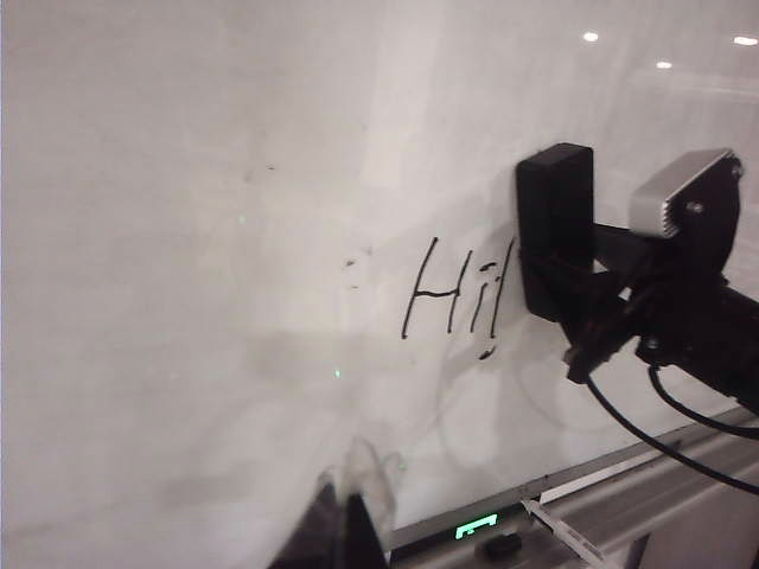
**Question:** Tell me the gap between the fingertips and the black eraser near x=556, y=231.
**Answer:** 30.0 centimeters.

